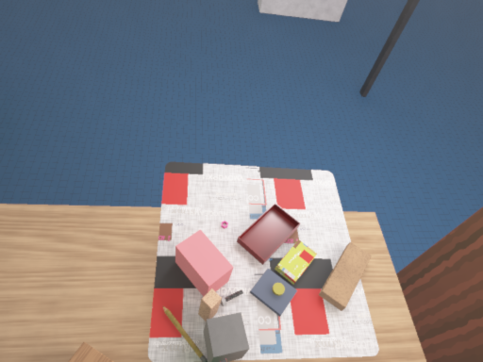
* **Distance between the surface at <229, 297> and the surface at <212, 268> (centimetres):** 7 centimetres
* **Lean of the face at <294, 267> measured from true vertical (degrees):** 90 deg
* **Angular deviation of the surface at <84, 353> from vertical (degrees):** 90 deg
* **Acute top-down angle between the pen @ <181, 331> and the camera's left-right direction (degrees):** 47 deg
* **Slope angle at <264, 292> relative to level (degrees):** 0 deg
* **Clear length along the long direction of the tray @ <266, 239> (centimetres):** 11 centimetres
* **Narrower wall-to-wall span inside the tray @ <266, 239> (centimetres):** 6 centimetres
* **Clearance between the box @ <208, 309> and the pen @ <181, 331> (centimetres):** 3 centimetres
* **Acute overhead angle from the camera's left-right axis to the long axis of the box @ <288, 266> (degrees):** 51 deg
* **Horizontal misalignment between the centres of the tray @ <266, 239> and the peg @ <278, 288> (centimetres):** 11 centimetres
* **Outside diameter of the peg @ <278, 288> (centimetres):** 2 centimetres
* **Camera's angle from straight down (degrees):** 38 deg
